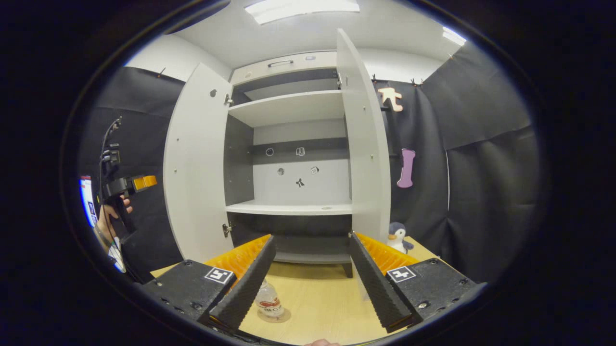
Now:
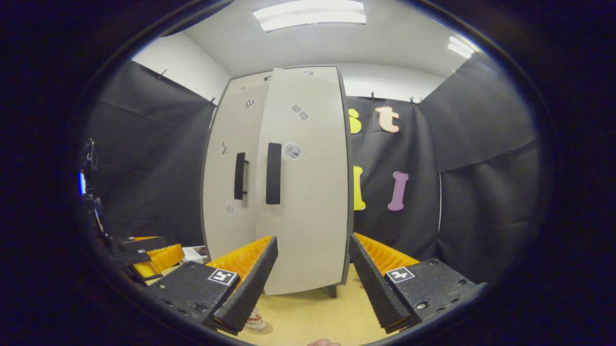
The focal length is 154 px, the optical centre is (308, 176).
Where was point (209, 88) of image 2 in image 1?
[210, 80]
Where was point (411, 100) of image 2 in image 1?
[412, 81]
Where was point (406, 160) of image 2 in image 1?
[412, 137]
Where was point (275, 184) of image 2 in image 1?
moved
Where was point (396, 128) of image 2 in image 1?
[400, 107]
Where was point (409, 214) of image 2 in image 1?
[418, 191]
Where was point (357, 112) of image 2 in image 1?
hidden
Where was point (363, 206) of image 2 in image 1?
hidden
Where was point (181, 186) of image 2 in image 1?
hidden
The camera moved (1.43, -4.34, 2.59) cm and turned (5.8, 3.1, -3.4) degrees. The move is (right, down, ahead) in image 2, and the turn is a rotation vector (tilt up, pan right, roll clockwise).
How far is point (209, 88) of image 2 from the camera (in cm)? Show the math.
In image 1: (210, 80)
Lens distortion: too large to triangulate
Depth ≈ 103.3 cm
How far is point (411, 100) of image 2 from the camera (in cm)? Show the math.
In image 1: (412, 81)
Lens distortion: too large to triangulate
Depth ≈ 96.9 cm
